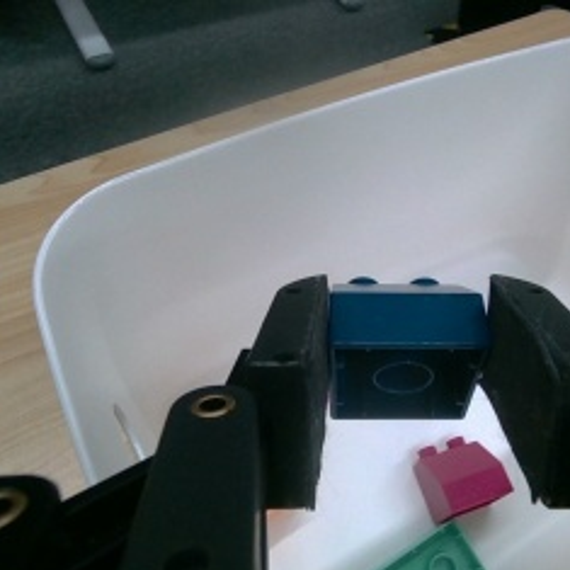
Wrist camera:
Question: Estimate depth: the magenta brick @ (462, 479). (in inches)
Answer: 9.3 in

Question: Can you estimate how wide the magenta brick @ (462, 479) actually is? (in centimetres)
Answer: 3.8 cm

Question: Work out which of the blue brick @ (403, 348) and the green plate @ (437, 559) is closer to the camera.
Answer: the blue brick

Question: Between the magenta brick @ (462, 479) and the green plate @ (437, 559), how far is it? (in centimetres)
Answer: 3.8 cm

